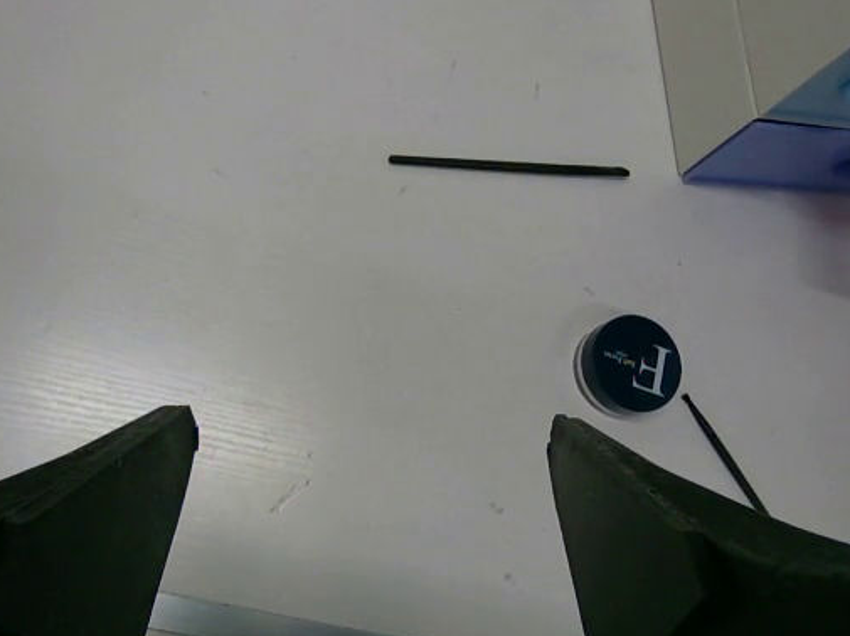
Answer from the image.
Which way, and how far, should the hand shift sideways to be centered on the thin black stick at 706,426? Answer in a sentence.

The lateral offset of the thin black stick at 706,426 from the gripper fingertips is 215 mm to the right.

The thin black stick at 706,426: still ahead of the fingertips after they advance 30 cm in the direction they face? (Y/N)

N

